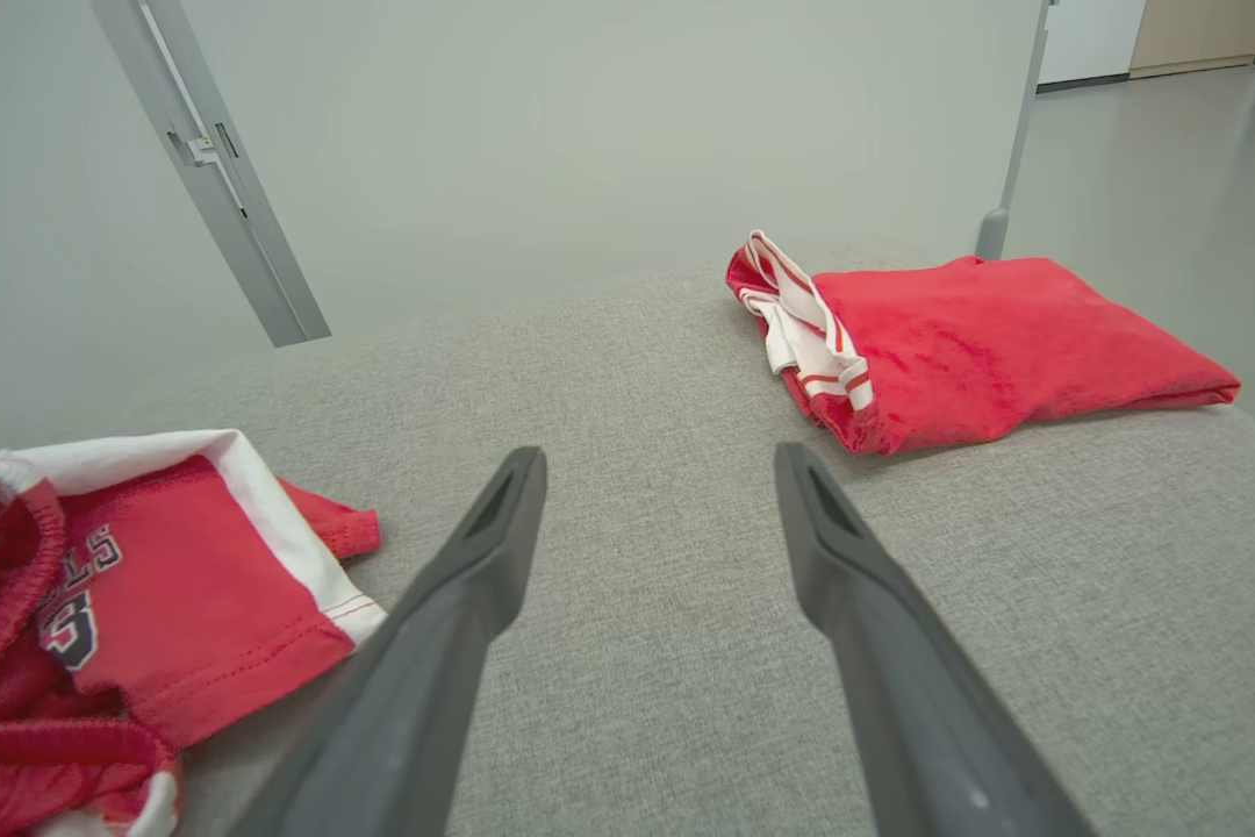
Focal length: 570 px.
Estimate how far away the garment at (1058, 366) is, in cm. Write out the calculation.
Physical size ~ 22.0 cm
Opposite edges: (764, 338), (1239, 384)
Size in pixels = sqrt((1239 - 764)**2 + (384 - 338)**2) = 477 px
Depth = focal length * physical size / size in pixels = 570 * 22.0 / 477 = 26.3 cm
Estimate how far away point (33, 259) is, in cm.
61.4
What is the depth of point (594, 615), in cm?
20.0
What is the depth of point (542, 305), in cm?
42.5
